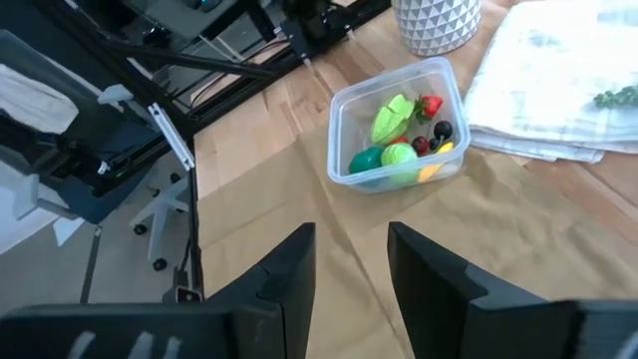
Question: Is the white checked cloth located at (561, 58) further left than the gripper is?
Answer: no

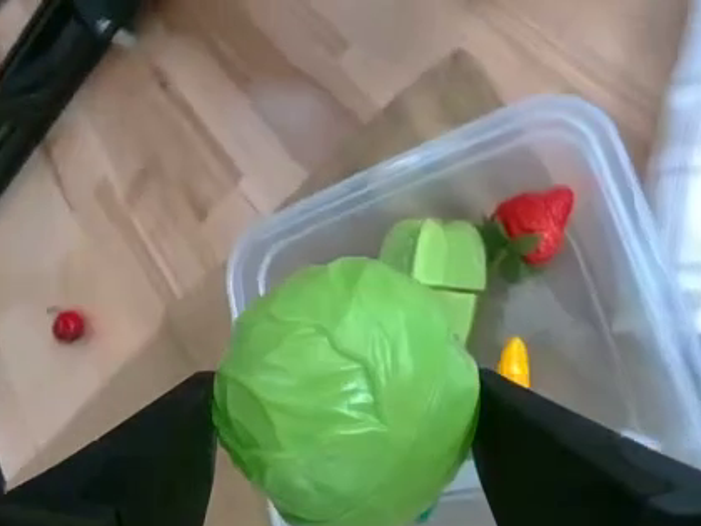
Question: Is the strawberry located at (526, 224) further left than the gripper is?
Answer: no

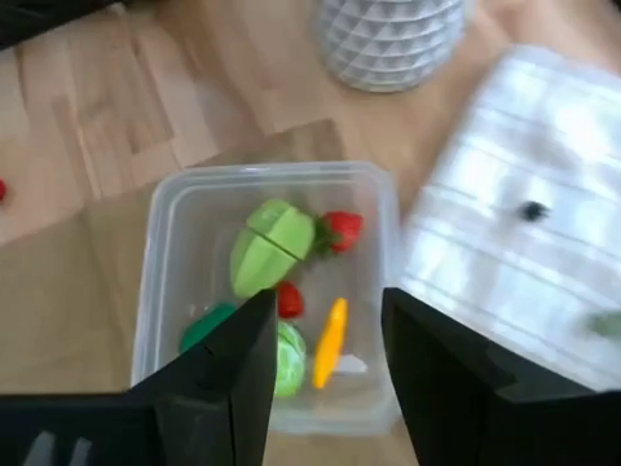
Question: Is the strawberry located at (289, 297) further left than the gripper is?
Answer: yes

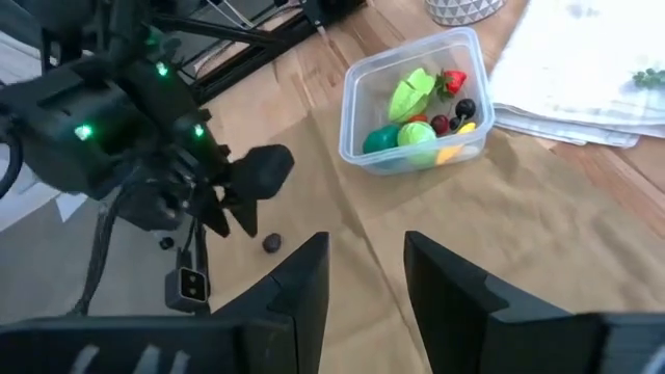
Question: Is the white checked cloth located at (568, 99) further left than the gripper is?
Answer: no

